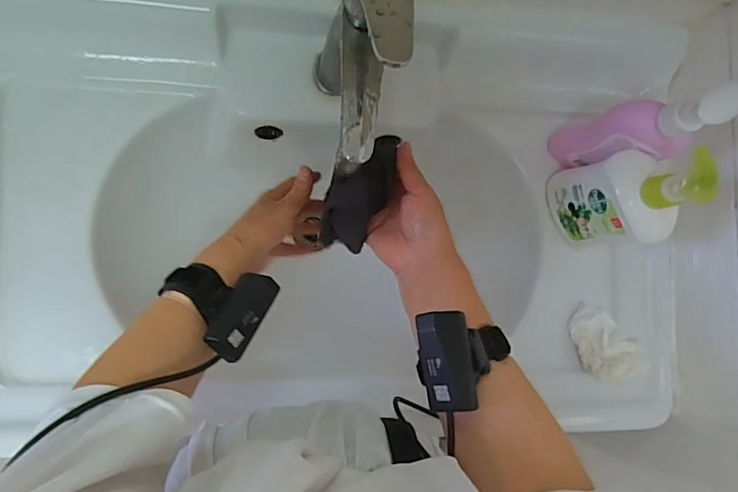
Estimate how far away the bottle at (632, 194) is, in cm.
46.4
